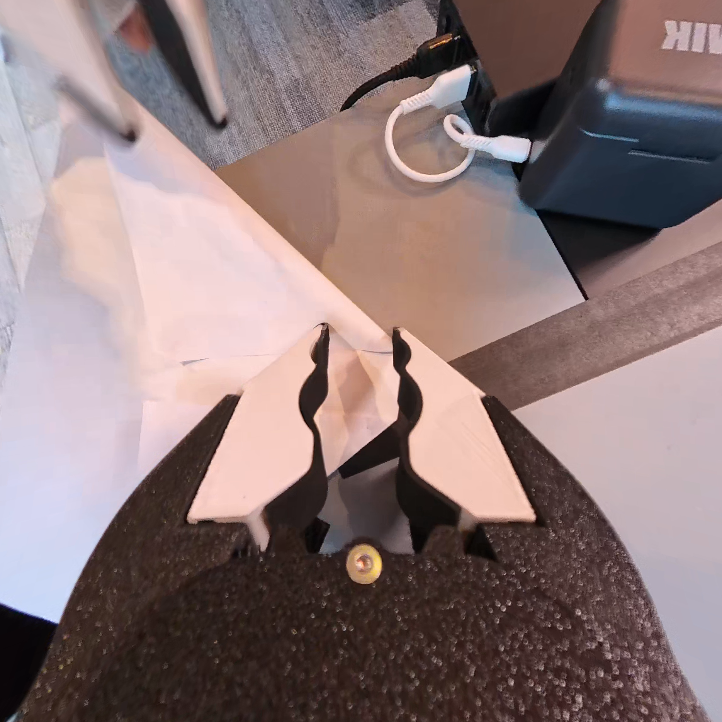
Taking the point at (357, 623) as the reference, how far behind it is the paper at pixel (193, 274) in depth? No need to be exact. 12 cm
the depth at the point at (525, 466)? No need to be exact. 7 cm
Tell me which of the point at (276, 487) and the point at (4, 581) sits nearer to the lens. the point at (276, 487)
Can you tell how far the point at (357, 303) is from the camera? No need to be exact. 16 cm
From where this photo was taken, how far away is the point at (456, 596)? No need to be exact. 5 cm
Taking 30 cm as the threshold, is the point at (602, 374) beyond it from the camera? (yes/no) no
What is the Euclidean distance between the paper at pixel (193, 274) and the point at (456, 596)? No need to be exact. 18 cm
